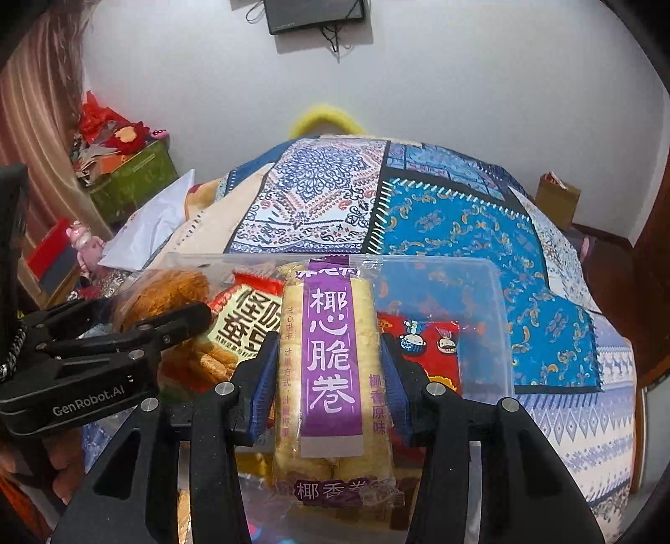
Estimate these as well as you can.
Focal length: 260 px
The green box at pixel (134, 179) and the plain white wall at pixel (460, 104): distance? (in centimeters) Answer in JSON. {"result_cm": 165.8}
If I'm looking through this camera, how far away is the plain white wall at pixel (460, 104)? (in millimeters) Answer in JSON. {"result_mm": 816}
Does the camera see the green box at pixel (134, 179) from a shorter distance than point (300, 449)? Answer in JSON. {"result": false}
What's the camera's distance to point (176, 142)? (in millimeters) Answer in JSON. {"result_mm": 1230}
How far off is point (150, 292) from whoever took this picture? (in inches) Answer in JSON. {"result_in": 5.2}
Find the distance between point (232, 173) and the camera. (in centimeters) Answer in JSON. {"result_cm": 54.7}
